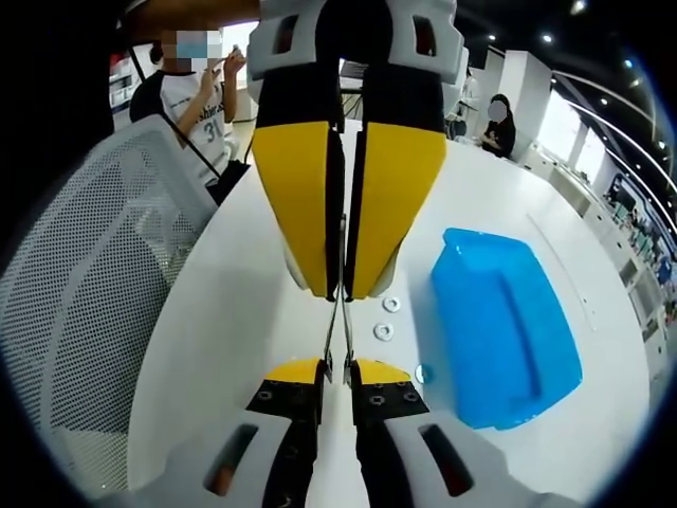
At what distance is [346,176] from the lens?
0.339 metres

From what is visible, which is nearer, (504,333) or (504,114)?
(504,333)

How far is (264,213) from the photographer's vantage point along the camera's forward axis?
0.255 meters

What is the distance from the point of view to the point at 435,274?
202 mm

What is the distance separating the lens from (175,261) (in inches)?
8.28

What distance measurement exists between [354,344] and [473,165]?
1.904ft

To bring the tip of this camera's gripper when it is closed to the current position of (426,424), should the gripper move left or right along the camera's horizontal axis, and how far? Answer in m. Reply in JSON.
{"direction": "right", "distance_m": 0.022}

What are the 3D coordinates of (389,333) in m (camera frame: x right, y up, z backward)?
(0.038, -0.060, -0.167)

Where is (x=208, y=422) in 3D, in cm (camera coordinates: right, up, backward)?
(-9.1, -11.2, -10.1)

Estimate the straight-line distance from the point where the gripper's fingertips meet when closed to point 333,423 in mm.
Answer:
48

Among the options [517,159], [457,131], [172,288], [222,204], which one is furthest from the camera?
[457,131]

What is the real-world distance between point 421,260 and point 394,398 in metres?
0.178

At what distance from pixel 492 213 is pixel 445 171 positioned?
0.477 feet

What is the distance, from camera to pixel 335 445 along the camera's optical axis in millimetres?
107

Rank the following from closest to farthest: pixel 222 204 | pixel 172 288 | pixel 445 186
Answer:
pixel 172 288 < pixel 222 204 < pixel 445 186

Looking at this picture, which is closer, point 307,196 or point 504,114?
point 307,196

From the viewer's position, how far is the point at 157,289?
0.184m

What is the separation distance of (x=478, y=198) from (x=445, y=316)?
0.298 meters

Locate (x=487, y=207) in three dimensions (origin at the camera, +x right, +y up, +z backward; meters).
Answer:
(0.263, 0.091, -0.337)

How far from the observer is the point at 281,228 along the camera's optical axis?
2.18 inches

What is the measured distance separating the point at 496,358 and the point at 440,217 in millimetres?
202

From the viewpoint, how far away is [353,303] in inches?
7.28

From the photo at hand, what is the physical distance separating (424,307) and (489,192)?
14.43 inches

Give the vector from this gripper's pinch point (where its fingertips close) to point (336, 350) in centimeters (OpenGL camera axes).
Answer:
(-0.8, -0.6, -2.9)

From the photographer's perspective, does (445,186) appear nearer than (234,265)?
No

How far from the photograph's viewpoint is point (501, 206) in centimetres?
35.4

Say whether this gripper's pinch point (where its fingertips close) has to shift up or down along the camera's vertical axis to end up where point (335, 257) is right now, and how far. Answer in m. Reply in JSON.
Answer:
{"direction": "up", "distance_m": 0.062}
